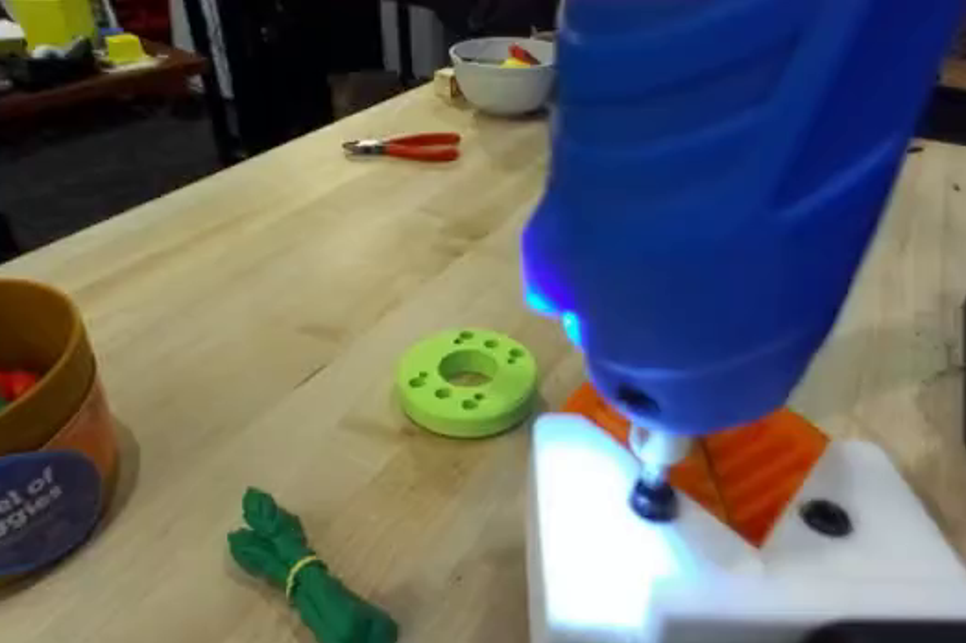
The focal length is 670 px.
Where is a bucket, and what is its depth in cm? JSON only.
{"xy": [0, 451], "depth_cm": 27.5}
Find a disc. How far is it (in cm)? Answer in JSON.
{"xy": [468, 383], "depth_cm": 43.8}
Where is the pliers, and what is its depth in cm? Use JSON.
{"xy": [401, 148], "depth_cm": 75.6}
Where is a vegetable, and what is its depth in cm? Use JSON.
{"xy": [311, 575], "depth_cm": 29.7}
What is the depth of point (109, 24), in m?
1.519
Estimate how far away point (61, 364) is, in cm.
29.5
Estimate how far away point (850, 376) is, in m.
0.459
